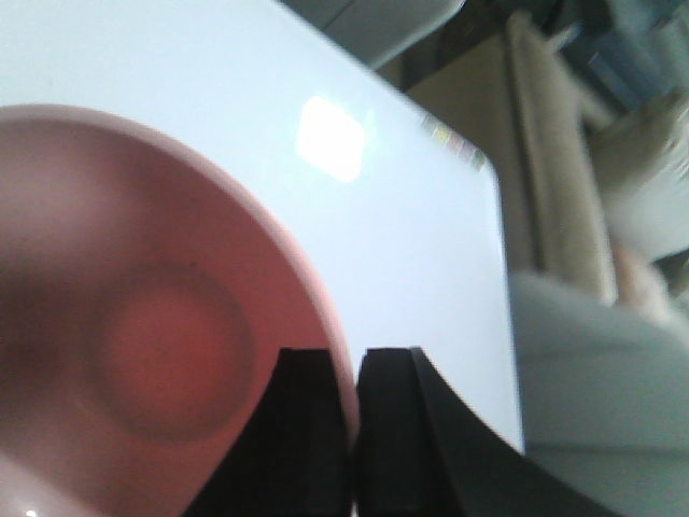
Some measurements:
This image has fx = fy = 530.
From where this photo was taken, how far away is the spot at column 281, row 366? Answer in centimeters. 10.0 cm
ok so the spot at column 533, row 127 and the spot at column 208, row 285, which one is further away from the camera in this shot the spot at column 533, row 127
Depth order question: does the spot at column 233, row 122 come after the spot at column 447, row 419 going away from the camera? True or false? true
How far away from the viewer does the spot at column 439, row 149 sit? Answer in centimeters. 78.0 cm
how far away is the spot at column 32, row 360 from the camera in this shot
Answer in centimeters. 15.5 cm
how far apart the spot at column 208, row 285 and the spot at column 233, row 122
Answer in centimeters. 38.3 cm
